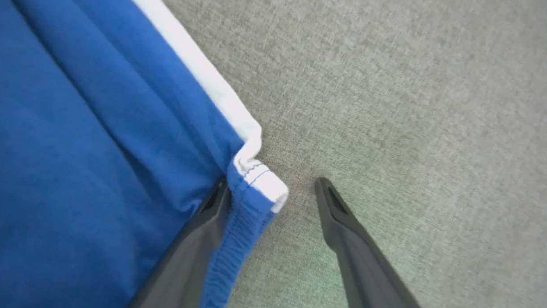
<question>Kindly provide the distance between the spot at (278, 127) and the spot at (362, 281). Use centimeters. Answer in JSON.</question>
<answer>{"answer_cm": 6.0}</answer>
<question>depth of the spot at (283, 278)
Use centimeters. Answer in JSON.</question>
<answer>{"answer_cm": 9.9}</answer>
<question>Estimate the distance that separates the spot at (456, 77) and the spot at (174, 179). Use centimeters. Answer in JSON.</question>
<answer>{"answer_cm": 13.9}</answer>
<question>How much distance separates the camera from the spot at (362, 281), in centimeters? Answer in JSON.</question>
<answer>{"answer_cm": 6.1}</answer>
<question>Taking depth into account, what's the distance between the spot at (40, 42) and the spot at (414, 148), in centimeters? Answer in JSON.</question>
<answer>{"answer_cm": 15.9}</answer>
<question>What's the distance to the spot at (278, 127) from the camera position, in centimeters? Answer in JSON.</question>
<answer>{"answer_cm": 9.1}</answer>
